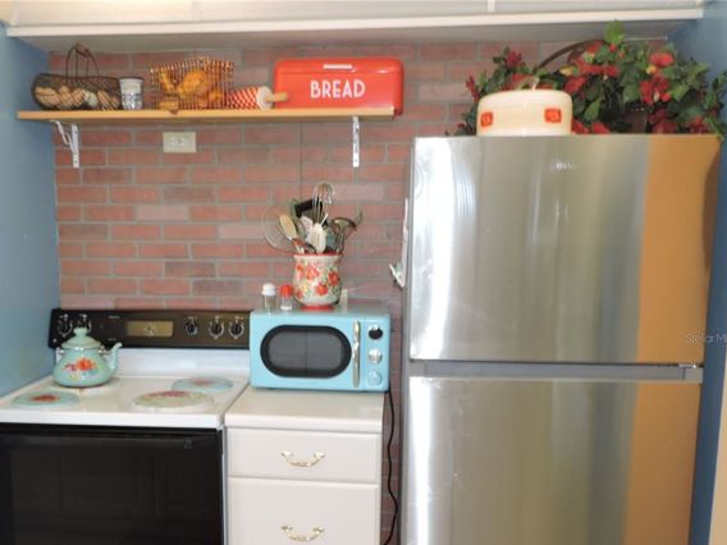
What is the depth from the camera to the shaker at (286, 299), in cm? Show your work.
Edges: (286, 283), (287, 311)
True size parallel to the image plane ≈ 9.2 cm
Size in the image = √((287 − 286)² + (311 − 283)²) = 28 px
Focal length ≈ 780 px
Depth = focal length × true size / size in the image = 780 × 9.2 / 28 = 256.3 cm
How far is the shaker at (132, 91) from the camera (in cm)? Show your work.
Edges: (130, 77), (130, 110)
True size parallel to the image plane ≈ 11.2 cm
Size in the image = 110 − 77 = 33 px
Depth = focal length × true size / size in the image = 780 × 11.2 / 33 = 264.7 cm
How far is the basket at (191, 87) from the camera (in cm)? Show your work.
Edges: (151, 84), (232, 81)
True size parallel to the image plane ≈ 28.5 cm
Size in the image = √((232 − 151)² + (84 − 81)²) = 81 px
Depth = focal length × true size / size in the image = 780 × 28.5 / 81 = 274.4 cm
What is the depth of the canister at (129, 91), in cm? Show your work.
Edges: (131, 77), (131, 110)
True size parallel to the image plane ≈ 11.3 cm
Size in the image = 110 − 77 = 33 px
Depth = focal length × true size / size in the image = 780 × 11.3 / 33 = 267.1 cm
